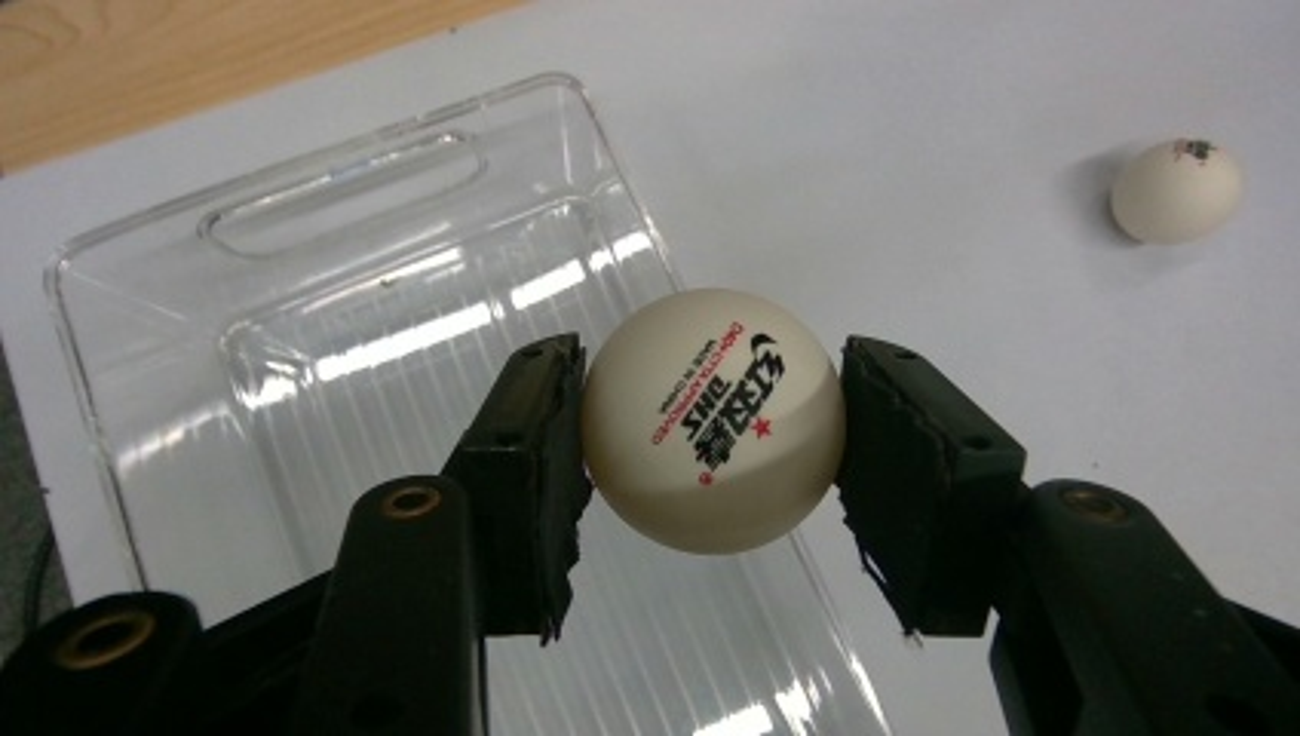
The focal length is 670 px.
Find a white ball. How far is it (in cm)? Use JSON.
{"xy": [1175, 194], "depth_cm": 24.1}
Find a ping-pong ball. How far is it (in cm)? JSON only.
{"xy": [709, 394], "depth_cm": 7.6}
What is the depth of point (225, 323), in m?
0.246
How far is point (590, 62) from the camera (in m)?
0.270
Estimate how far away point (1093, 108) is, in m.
0.279
